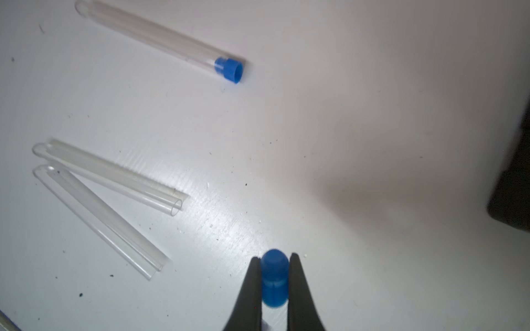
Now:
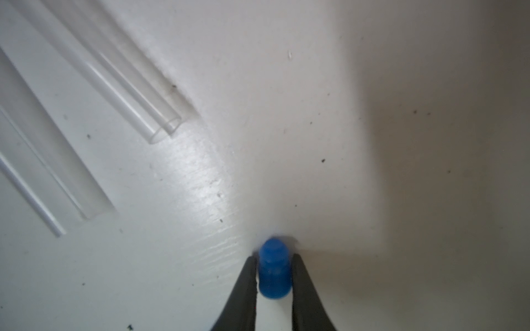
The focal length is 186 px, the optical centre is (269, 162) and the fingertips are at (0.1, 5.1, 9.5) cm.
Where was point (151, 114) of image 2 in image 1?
[163, 202]
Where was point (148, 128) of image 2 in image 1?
[166, 208]
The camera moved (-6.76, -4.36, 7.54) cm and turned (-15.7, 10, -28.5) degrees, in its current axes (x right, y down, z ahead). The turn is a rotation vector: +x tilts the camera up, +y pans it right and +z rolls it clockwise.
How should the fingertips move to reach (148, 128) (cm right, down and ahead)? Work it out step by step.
In image 1: (166, 208)
Lens distortion: small, but non-square pixels can throw off triangulation
Depth: about 7.8 cm
Right of the camera = (x - centre x) * depth / focal length = (148 - 269) * 7.8 / 186 = -5.1 cm
Down from the camera = (y - centre y) * depth / focal length = (128 - 162) * 7.8 / 186 = -1.4 cm
Offset = (right, down, depth) - fingertips = (-5.1, -1.4, 7.8) - (0.1, 5.1, 9.5) = (-5.2, -6.5, -1.7) cm
Would the fingertips close on that exact spot? no
